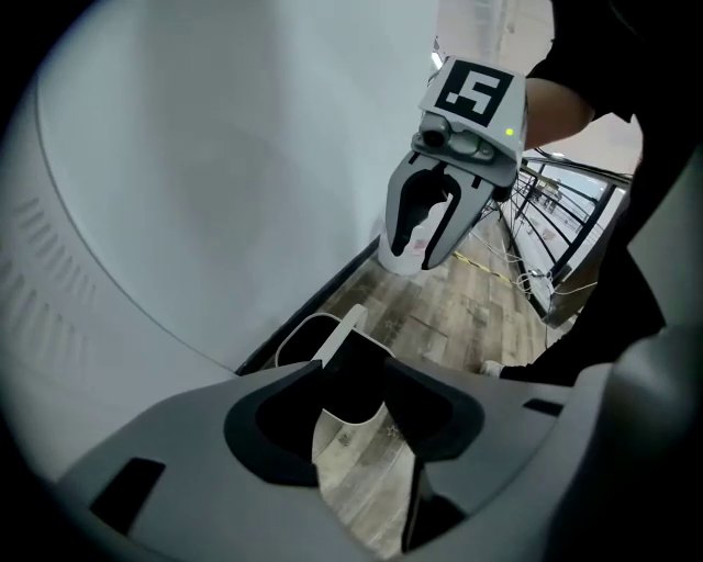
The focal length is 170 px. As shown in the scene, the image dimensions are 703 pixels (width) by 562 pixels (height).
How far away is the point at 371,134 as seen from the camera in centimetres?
42.3

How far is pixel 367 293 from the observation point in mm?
805

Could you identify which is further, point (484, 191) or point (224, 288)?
point (224, 288)

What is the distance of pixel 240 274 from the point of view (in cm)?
31.4

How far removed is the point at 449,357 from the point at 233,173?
2.887 feet

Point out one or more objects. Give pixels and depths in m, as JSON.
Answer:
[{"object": "pale strip", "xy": [337, 336], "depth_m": 0.278}]

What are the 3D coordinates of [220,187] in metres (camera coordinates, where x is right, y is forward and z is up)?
(-0.207, 0.199, 0.147)

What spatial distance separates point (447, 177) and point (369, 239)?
72.2 centimetres

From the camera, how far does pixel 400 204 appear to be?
163mm

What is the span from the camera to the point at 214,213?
0.697 ft

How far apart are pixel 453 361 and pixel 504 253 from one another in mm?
1257

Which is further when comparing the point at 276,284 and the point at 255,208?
the point at 276,284

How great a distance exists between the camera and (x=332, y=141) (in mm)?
328

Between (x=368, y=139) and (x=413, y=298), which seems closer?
(x=368, y=139)

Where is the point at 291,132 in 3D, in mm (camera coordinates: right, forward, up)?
(-115, 241, 282)

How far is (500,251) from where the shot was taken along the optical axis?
117.1 centimetres

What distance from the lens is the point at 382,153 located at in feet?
1.74

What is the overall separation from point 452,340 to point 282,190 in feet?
2.71
